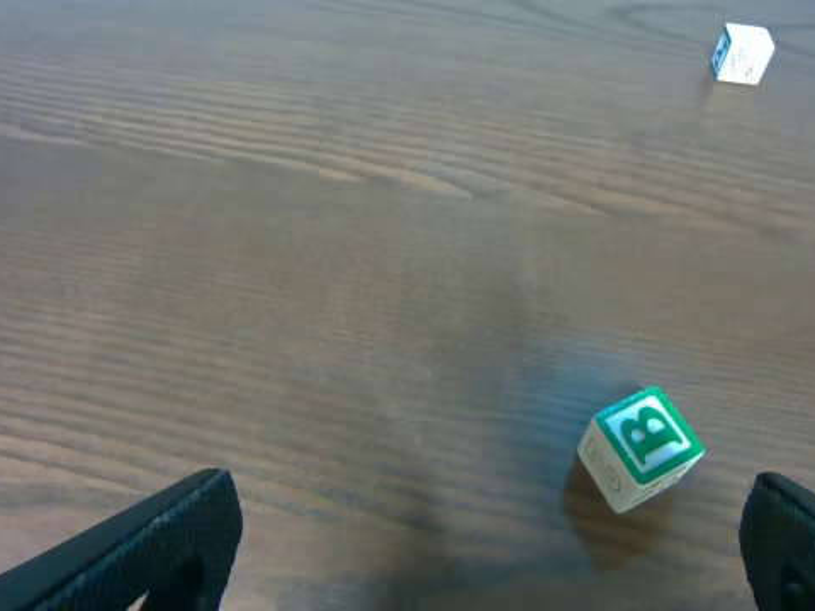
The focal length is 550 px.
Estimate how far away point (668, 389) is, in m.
0.239
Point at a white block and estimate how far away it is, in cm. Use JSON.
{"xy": [744, 48], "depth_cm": 37.9}
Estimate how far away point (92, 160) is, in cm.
30.1
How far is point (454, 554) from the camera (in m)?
0.193
